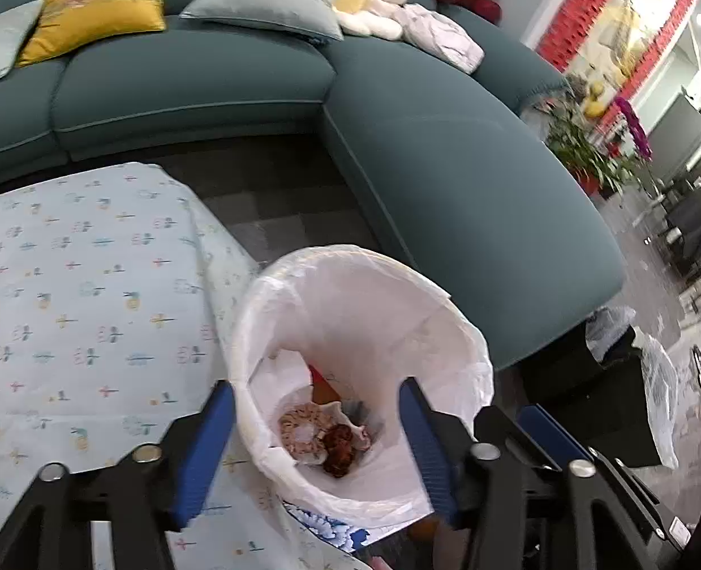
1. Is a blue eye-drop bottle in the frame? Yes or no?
No
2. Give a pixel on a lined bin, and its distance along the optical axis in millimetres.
(370, 288), 385 millimetres
